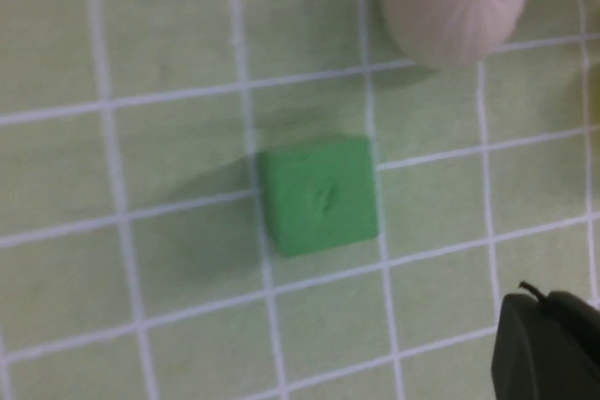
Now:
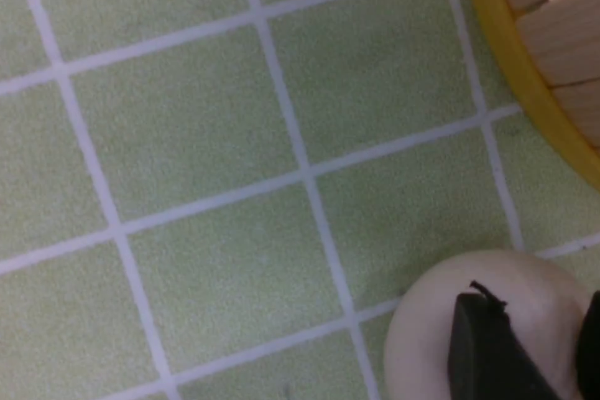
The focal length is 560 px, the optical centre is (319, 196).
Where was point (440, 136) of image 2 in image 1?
out of view
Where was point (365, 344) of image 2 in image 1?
out of view
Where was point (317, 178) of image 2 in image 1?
out of view
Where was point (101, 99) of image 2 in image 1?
out of view
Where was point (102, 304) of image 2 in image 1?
out of view
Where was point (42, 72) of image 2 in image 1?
out of view
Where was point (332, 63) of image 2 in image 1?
out of view
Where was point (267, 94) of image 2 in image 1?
out of view
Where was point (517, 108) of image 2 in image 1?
out of view
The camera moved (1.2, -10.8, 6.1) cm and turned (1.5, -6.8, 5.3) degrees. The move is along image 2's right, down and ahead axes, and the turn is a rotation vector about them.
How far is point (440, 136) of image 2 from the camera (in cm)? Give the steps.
Same point in image 1: out of view, so can't triangulate
Depth by eye ~ 14.2 cm
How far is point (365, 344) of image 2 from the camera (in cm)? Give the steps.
Same point in image 1: out of view, so can't triangulate
Depth by eye ~ 14.5 cm
